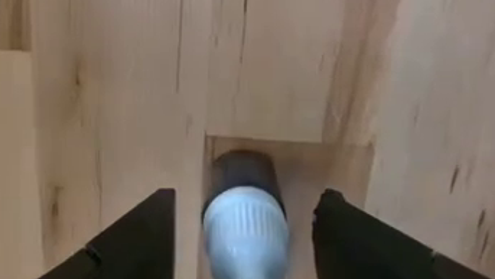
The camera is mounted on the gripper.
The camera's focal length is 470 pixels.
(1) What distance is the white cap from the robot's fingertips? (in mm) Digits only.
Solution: 22
